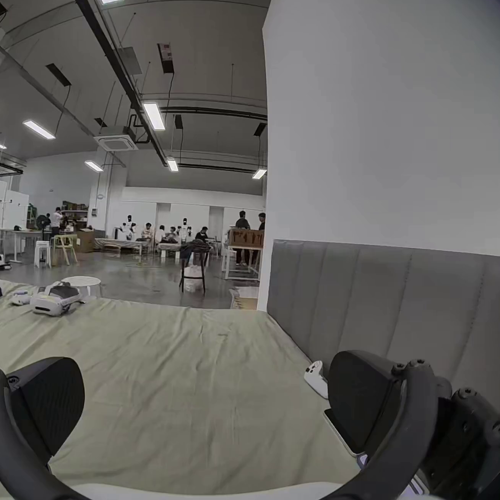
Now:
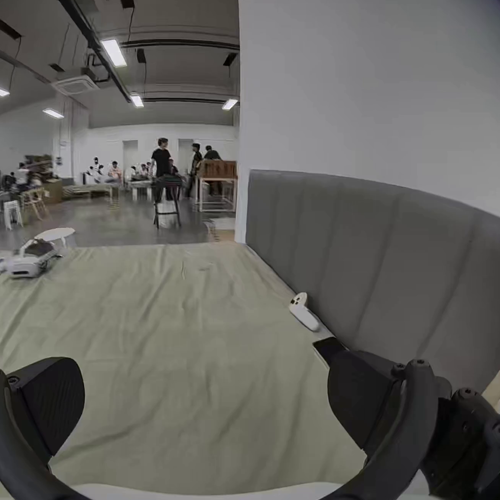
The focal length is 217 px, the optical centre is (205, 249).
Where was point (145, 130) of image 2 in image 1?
[178, 194]
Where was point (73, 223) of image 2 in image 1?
[100, 274]
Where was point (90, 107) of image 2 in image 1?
[129, 166]
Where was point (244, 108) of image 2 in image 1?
[270, 174]
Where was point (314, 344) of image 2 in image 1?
[326, 412]
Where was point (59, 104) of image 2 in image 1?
[100, 158]
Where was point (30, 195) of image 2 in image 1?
[62, 239]
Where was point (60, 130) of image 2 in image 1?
[98, 183]
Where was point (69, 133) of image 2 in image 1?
[107, 188]
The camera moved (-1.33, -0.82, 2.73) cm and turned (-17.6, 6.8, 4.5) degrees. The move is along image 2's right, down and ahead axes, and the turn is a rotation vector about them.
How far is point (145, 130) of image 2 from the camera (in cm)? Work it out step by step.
In image 1: (178, 194)
Lens distortion: too large to triangulate
Depth ≈ 647.0 cm
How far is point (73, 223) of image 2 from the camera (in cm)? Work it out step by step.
In image 1: (100, 274)
Lens distortion: too large to triangulate
Depth ≈ 355.2 cm
